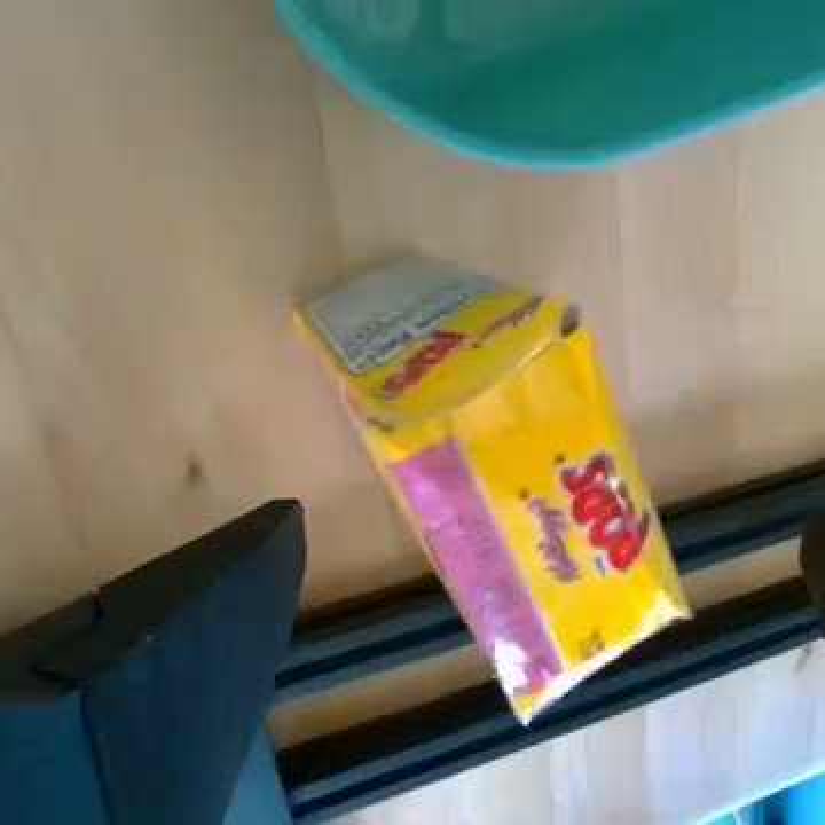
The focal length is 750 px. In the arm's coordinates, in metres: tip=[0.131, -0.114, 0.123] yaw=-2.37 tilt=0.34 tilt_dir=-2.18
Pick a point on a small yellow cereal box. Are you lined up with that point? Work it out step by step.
Small yellow cereal box: pixel (457, 354)
Where the gripper would land: (513, 482)
Gap right in the picture ≈ -0.006 m
Gap up in the picture ≈ 0.020 m
Picture right, in the arm's axes = (cos(yaw), sin(yaw)) = (cos(-2.37), sin(-2.37)) = (-0.717, -0.697)
Picture up, in the arm's axes = (-sin(yaw), cos(yaw)) = (0.697, -0.717)
Move = gap right × picture right + gap up × picture up = -0.006 × (-0.717, -0.697) + 0.020 × (0.697, -0.717) = (0.018, -0.010) m
Target = tip + move = (0.131, -0.114) + (0.018, -0.010) = (0.149, -0.124) m
Length of the move = √(0.018² + (-0.010)²) = 0.021 m
Lined up (within 0.02 m)? 0.021 ≥ 0.02, so no
